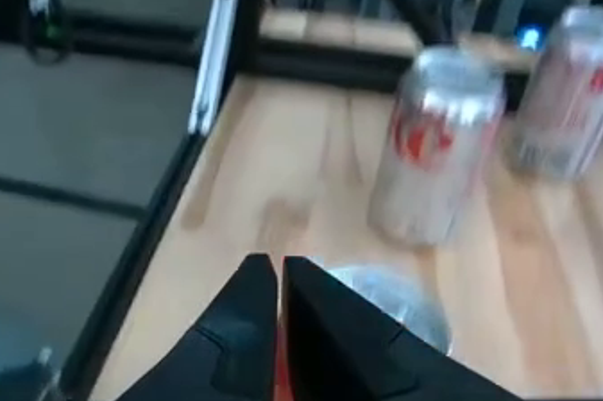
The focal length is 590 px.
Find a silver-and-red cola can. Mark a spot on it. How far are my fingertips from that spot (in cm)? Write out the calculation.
Where the fingertips would meet: pixel (290, 286), depth ≈ 10.9 cm
Silver-and-red cola can: pixel (450, 93), depth ≈ 33.9 cm
Ahead = object depth - fingertip depth = 33.9 - 10.9 = 23.0 cm
Right of the fingertips ≈ 11.5 cm
Down from the fingertips ≈ -7.3 cm
Distance = sqrt(ahead^2 + right^2 + down^2) = sqrt(23.0^2 + 11.5^2 + (-7.3)^2) = 26.7 cm
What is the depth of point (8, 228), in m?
1.603
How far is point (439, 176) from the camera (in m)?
0.364
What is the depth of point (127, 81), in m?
2.288
